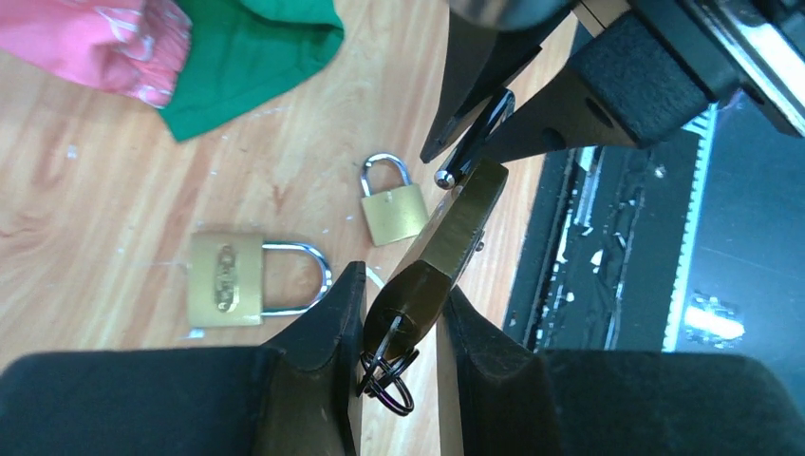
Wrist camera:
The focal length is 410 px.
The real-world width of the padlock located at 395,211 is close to 47 millimetres.
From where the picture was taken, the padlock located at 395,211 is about 319 millimetres away.
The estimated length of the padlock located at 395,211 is 73 millimetres.
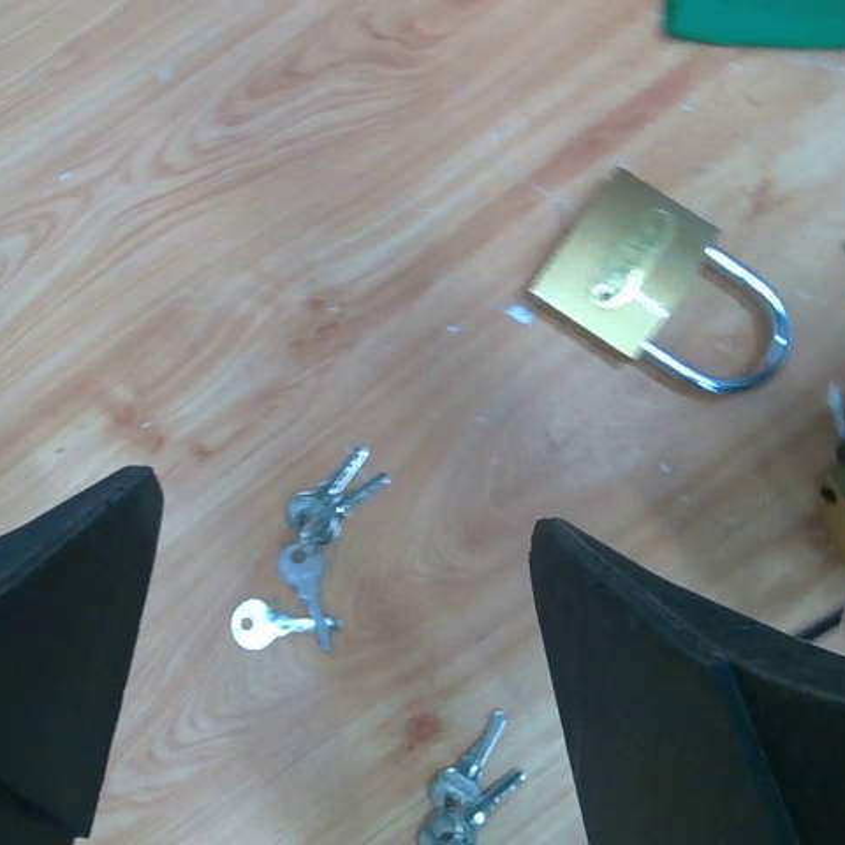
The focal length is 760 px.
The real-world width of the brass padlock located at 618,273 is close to 62 millimetres.
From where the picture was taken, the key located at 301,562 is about 305 millimetres away.
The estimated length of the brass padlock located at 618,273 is 98 millimetres.
